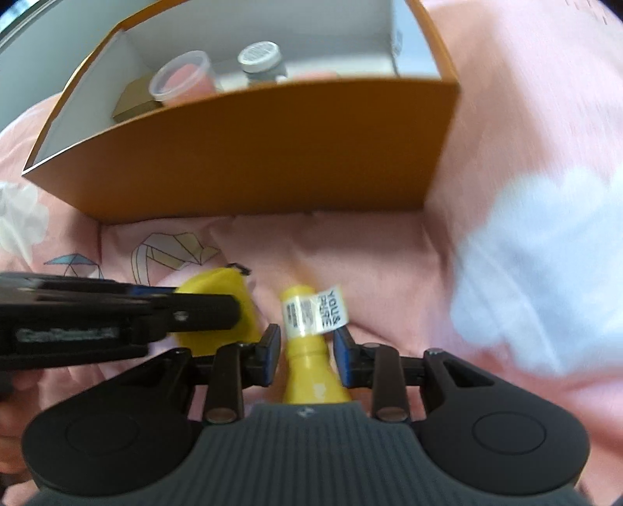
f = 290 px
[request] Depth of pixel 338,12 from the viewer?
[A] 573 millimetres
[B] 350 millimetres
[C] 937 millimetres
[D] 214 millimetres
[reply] D
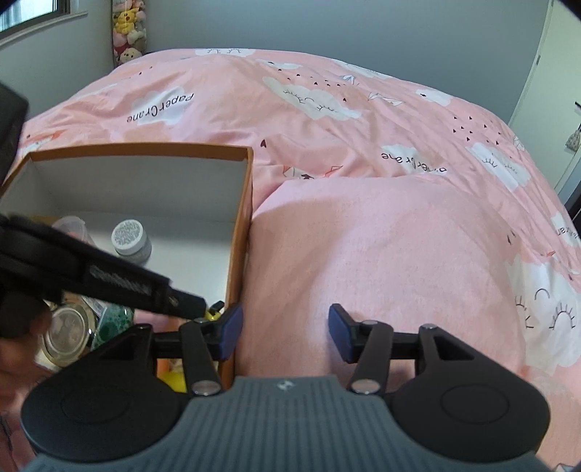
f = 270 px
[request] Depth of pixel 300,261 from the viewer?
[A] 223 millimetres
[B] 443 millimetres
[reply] A
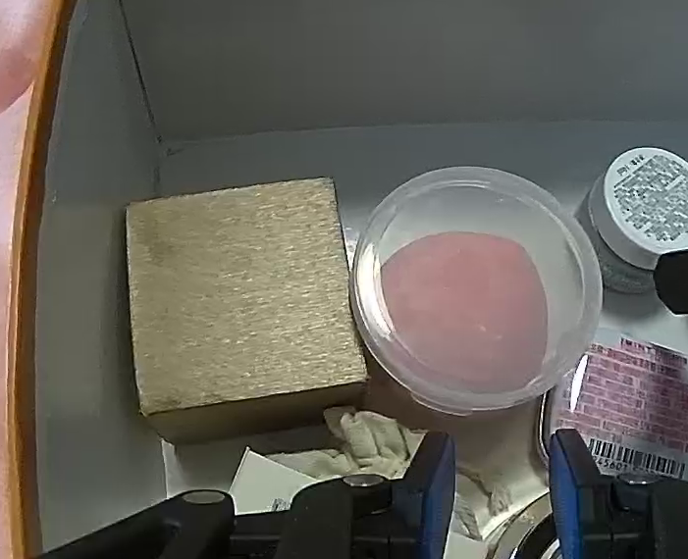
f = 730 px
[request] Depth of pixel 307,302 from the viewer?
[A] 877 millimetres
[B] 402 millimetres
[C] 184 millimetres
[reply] C
